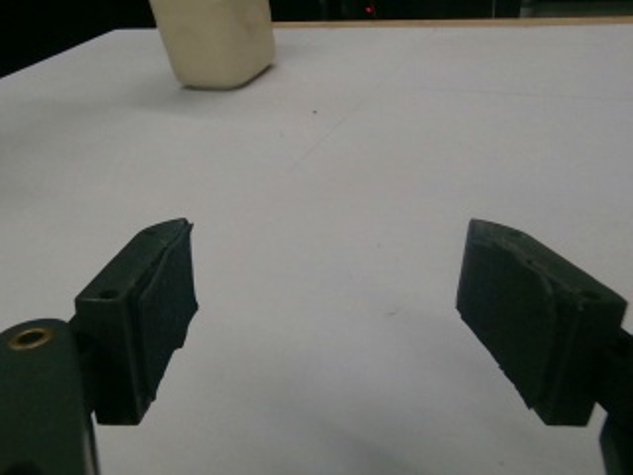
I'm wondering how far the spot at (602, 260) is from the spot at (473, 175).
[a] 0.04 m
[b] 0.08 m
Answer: b
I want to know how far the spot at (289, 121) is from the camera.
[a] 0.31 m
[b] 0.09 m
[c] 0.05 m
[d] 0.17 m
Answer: a
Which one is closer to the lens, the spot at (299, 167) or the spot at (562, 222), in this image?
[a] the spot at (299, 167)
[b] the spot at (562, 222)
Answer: b
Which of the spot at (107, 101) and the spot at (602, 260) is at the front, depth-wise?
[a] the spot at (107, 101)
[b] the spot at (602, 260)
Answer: b
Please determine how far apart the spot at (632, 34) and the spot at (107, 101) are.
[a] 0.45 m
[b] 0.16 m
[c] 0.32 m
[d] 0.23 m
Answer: a
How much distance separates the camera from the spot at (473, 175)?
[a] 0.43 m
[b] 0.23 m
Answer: b
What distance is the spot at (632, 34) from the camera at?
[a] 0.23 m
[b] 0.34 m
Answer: b
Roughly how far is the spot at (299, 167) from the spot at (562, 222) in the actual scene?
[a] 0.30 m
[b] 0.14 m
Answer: b
